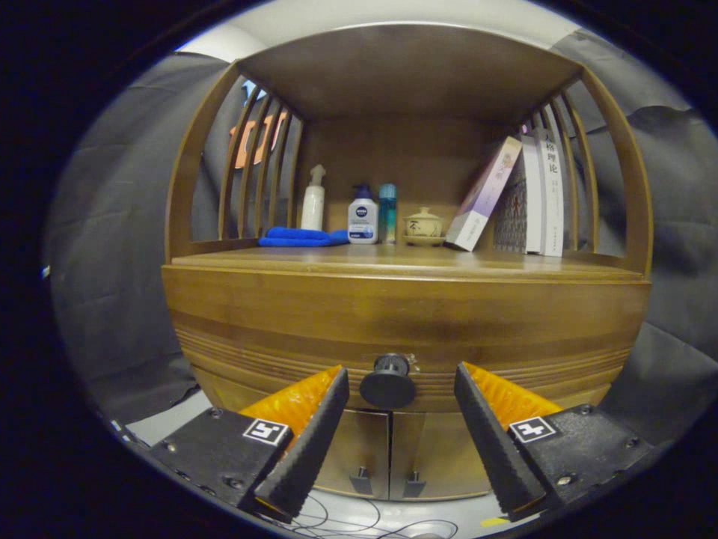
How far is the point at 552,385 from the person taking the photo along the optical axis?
147 millimetres

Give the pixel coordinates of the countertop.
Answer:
(396, 262)

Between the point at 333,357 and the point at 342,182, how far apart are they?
458 millimetres

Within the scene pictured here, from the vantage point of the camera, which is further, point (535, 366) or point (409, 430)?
point (409, 430)

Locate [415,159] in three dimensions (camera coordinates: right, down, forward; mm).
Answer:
(116, -287, 480)

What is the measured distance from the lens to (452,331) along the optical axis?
169 millimetres

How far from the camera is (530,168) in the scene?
0.937 feet

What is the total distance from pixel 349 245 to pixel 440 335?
309 mm

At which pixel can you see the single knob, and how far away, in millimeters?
[389,382], 147 millimeters

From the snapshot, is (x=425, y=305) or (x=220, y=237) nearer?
(x=425, y=305)

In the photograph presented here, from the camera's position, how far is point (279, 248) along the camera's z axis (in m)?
0.386

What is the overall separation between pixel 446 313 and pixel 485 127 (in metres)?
0.550

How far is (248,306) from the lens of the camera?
0.205 m

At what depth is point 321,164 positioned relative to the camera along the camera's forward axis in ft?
1.729

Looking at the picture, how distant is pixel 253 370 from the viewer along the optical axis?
0.217m

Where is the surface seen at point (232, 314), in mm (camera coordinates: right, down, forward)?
(-129, 49, 212)

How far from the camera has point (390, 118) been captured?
469 mm

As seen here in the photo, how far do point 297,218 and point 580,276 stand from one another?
0.558 metres

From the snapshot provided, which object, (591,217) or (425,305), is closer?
(425,305)
